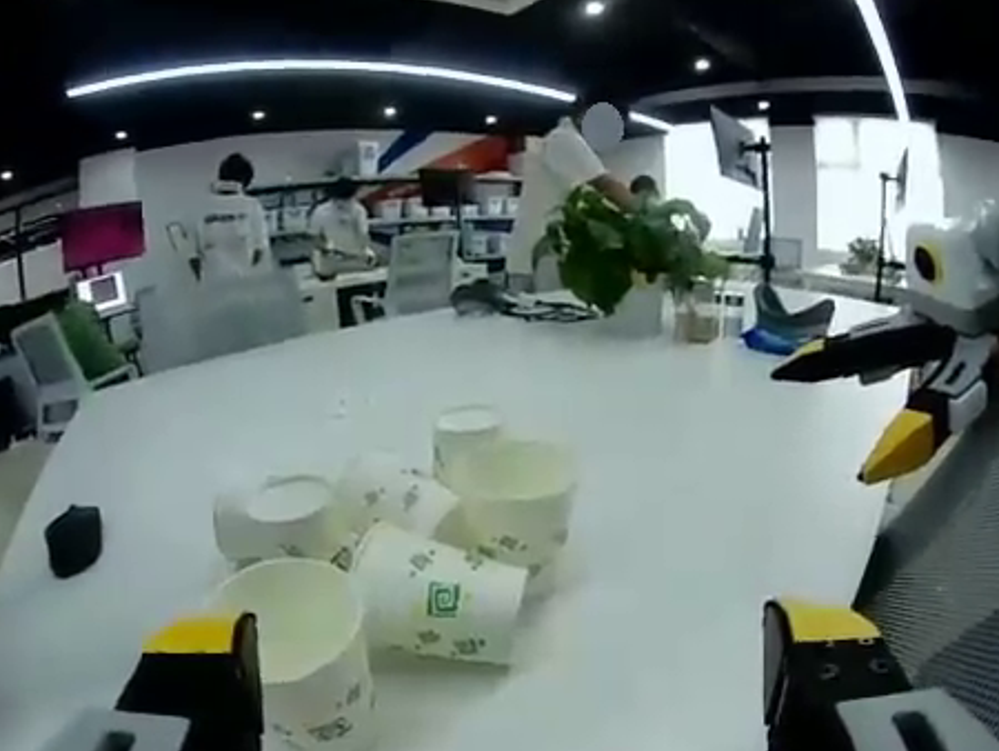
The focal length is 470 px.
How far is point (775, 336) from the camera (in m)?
0.77
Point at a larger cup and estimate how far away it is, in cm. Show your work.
Position in the image: (513, 485)
Opposite edges: (465, 513), (569, 513)
Span in the image = 569 - 465 = 104 px
True span ≈ 5.7 cm
Distance = focal length × true span / span in the image = 470 × 5.7 / 104 = 25.8 cm
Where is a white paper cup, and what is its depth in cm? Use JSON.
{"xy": [316, 685], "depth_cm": 13.5}
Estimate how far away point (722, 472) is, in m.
0.40
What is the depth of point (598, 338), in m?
0.93
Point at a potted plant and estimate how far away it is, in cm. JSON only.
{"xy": [609, 249], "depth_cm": 82.8}
